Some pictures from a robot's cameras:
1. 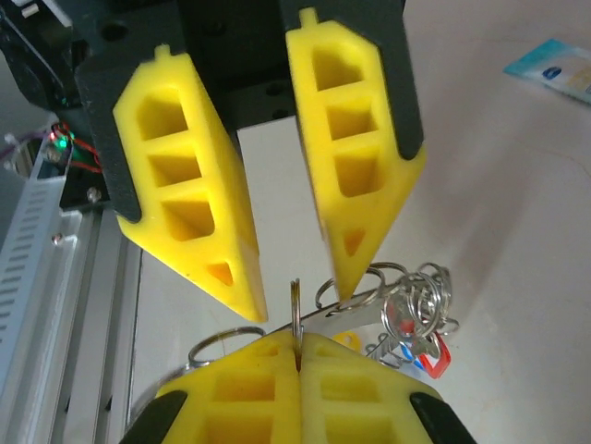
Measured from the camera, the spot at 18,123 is 43.1 cm away.
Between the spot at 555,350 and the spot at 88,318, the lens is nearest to the spot at 555,350.
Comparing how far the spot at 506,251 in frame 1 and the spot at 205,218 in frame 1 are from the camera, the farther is the spot at 506,251 in frame 1.
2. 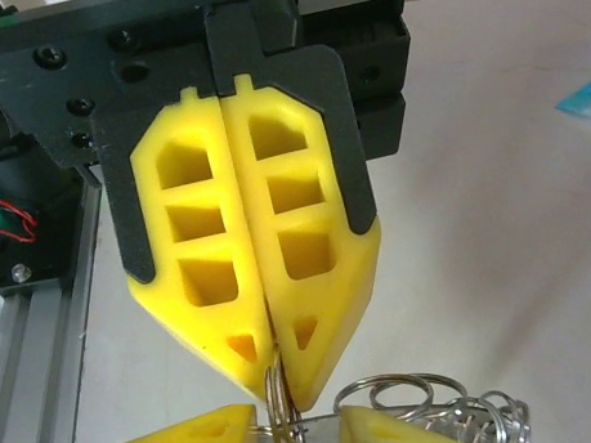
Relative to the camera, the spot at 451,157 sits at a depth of 43.2 cm.
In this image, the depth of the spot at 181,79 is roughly 11.0 cm.
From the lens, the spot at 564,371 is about 29.2 cm away.
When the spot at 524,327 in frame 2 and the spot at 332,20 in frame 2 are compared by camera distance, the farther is the spot at 524,327 in frame 2.
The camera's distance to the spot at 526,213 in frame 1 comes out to 31.1 cm.
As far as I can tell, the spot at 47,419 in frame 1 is 24.4 cm from the camera.
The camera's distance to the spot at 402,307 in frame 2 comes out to 33.2 cm.
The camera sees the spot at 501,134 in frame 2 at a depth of 44.9 cm.
